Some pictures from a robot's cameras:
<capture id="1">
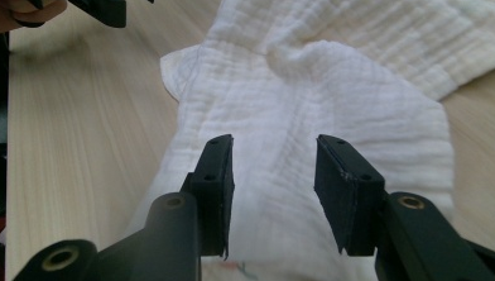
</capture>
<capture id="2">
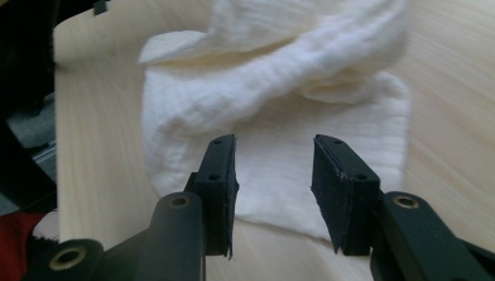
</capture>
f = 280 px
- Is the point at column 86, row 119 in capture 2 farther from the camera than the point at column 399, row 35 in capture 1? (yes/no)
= yes
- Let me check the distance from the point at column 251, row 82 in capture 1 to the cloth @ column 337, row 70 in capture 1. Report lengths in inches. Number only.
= 2.4
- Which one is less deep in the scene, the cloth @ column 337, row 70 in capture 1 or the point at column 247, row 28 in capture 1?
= cloth @ column 337, row 70 in capture 1
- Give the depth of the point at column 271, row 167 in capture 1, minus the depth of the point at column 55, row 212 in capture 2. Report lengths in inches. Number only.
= -5.1
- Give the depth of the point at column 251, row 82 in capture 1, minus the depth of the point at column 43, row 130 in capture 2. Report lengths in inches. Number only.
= -47.9
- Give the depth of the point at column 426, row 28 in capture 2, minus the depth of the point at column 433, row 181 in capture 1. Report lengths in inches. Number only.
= 3.8
